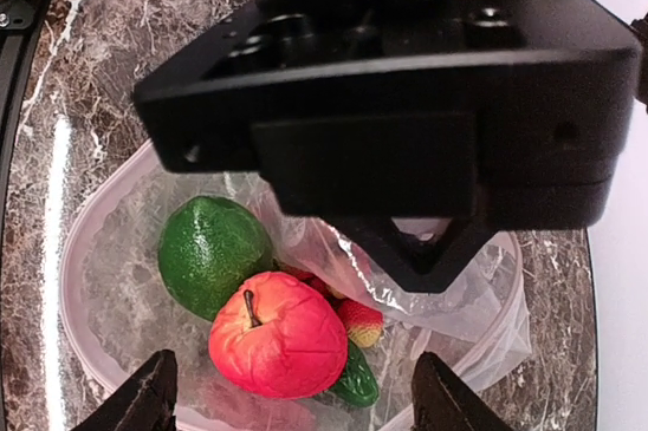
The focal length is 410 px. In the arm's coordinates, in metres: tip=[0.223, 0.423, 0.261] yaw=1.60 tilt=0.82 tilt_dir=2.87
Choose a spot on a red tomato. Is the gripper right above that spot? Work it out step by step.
Red tomato: pixel (278, 334)
Spot straight below the gripper: (237, 342)
Offset right in the image ≈ 0.018 m
Offset up in the image ≈ 0.004 m
Image right, in the arm's axes = (cos(yaw), sin(yaw)) = (cos(1.60), sin(1.60)) = (-0.029, 1.000)
Image up, in the arm's axes = (-sin(yaw), cos(yaw)) = (-1.000, -0.029)
Move = offset right × image right + offset up × image up = 0.018 × (-0.029, 1.000) + 0.004 × (-1.000, -0.029) = (-0.005, 0.018) m
New position = tip + move = (0.223, 0.423) + (-0.005, 0.018) = (0.218, 0.441) m
Length of the move = √((-0.005)² + 0.018²) = 0.019 m
Lined up (within 0.02 m)? 0.019 < 0.02, so yes
